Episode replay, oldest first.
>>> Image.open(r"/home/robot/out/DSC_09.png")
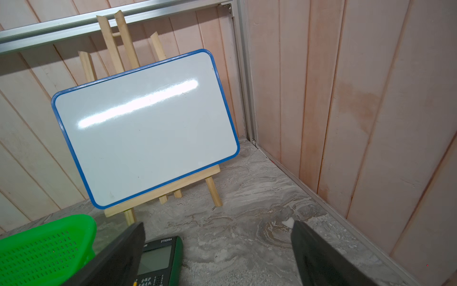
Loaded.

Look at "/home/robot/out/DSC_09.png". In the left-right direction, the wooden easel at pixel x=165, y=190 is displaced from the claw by 4 inches left.
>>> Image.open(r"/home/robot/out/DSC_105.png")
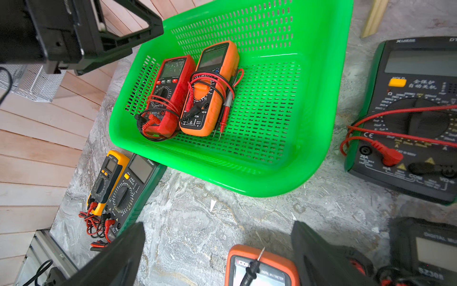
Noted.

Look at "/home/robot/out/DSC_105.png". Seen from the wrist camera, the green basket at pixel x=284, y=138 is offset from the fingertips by 4 inches right.
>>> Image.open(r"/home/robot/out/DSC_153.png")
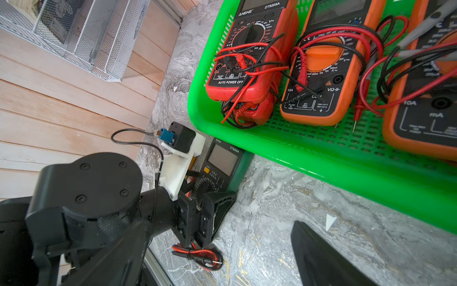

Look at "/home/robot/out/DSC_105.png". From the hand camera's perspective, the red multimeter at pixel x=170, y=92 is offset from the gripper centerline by 1 inch up.
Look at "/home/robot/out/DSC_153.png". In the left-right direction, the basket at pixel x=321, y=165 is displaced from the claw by 3 inches right.
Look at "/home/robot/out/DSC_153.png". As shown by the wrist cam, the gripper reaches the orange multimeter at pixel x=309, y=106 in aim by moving up.
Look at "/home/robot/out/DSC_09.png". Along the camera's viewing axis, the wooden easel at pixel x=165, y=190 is 12 inches out.
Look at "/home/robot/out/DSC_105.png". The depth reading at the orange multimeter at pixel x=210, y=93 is 11 inches.
